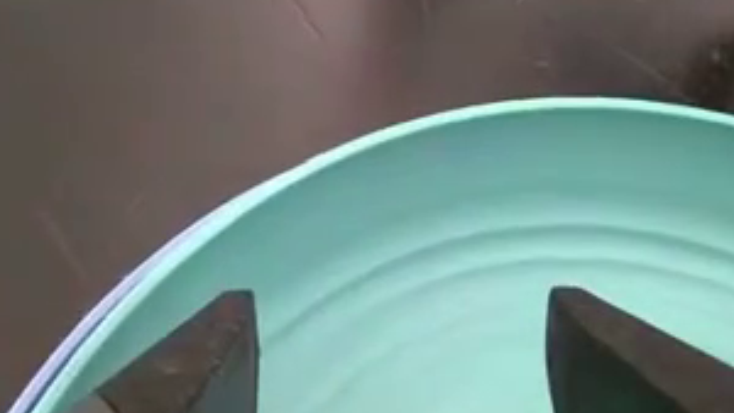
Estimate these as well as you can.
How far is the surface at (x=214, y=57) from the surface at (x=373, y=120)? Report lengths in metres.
approx. 0.046 metres
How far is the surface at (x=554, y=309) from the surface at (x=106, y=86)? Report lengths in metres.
approx. 0.139 metres
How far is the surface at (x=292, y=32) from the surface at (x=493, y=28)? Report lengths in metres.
approx. 0.060 metres
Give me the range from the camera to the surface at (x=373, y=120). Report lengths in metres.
approx. 0.210 metres
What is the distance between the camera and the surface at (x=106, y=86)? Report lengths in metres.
approx. 0.199 metres
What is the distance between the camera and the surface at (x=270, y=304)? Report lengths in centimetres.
approx. 14.8 centimetres
